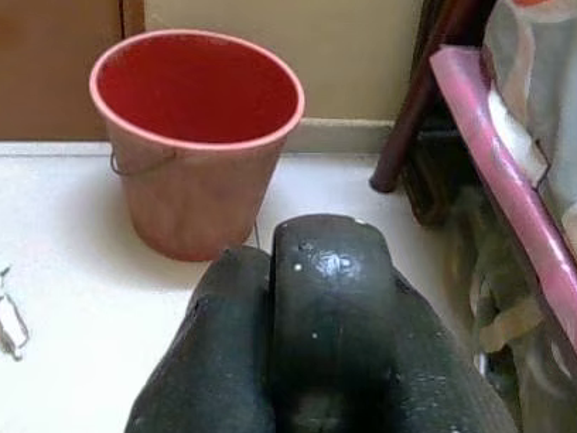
**Question:** Tell me the distance from the viewpoint to the point at (573, 82). Answer in millimetres. Leave out the unit.
**Answer:** 691

**Question:** I want to know how far the point at (573, 82) is from the point at (55, 406). Answer in millimetres. Leave out the unit.
**Answer:** 797

**Question:** Say which is more distant from the camera: the point at (410, 207) or the point at (350, 351).
**Answer:** point at (410, 207)

**Question:** Is the point at (55, 406) farther from the camera than the point at (38, 256), or is it the other way around?
**Answer:** point at (38, 256)

